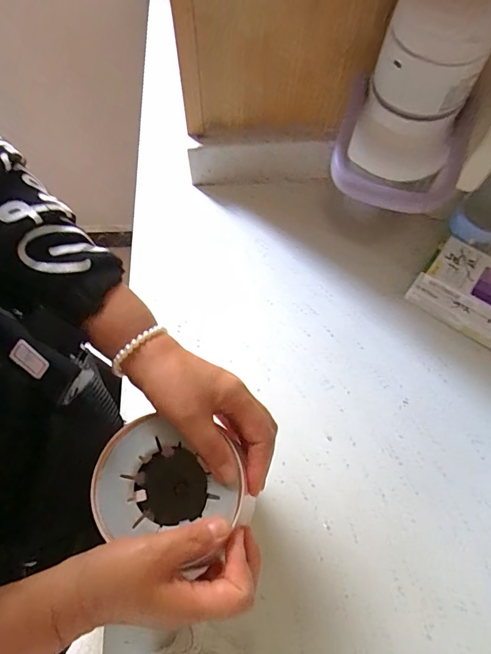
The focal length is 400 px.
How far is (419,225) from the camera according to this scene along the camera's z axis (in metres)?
0.543

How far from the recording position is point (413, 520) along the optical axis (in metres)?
0.395

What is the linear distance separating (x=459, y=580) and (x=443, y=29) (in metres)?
0.474

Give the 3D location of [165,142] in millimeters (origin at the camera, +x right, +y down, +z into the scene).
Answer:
(-187, -417, 970)

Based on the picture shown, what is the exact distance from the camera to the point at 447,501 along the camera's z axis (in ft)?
1.324

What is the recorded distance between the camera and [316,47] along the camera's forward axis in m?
0.443

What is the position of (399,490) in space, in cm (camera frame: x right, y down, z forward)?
(15.9, 17.2, 40.7)

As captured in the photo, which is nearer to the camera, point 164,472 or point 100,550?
point 100,550

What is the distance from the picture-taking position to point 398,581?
1.223 feet

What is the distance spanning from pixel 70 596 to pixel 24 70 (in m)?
1.045

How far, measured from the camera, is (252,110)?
1.708 ft

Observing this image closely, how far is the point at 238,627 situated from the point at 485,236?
479 mm

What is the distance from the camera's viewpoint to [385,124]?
0.403 metres

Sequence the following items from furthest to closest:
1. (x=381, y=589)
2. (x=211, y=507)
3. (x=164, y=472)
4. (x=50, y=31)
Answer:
(x=50, y=31), (x=381, y=589), (x=164, y=472), (x=211, y=507)

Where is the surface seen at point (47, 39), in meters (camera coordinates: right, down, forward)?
(-0.410, -0.584, 0.883)

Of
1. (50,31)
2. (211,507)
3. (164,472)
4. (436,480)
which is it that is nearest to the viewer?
(211,507)

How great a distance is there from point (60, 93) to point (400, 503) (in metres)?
1.038

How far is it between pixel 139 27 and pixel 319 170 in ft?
1.800

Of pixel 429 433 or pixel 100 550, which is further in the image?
pixel 429 433

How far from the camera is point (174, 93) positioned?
2.876 ft

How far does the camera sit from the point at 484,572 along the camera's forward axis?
0.381m

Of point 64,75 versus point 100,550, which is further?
point 64,75

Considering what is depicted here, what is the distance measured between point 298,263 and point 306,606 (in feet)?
1.259
